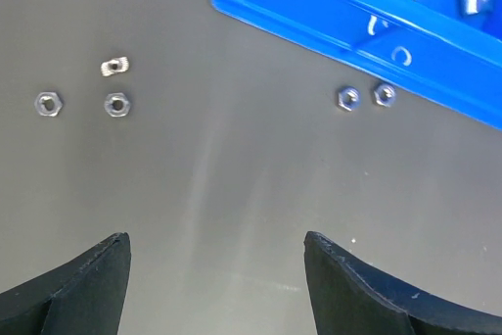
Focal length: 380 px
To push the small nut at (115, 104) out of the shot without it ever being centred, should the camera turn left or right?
right
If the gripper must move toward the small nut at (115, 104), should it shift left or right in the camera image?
left
